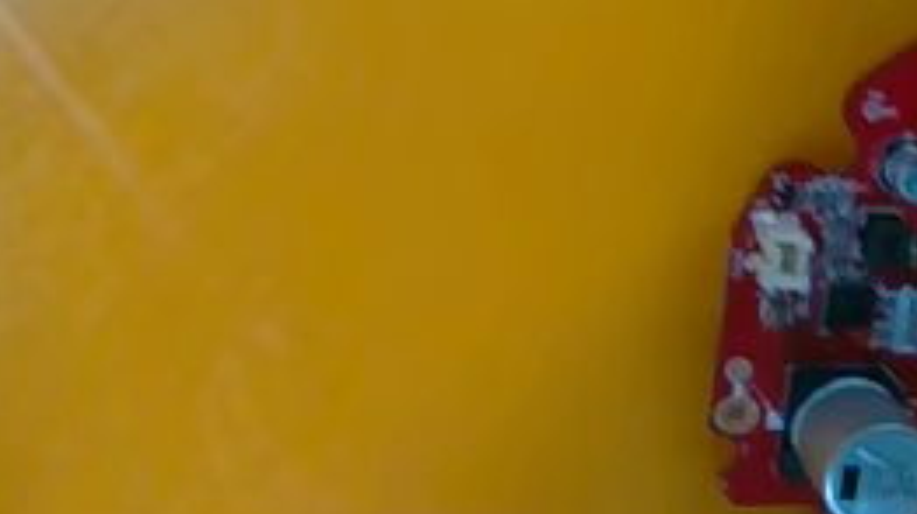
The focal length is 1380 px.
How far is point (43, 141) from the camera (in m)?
0.179
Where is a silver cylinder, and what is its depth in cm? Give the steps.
Position in the image: (862, 452)
Edge pixels: (817, 488), (916, 422)
Size in pixels = √((916 − 817)² + (488 − 422)²) = 119 px
True size ≈ 1.5 cm
Depth = focal length × true size ÷ size in pixels = 1380 × 1.5 ÷ 119 = 17.4 cm
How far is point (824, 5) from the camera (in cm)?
18.7
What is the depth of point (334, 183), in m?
0.184
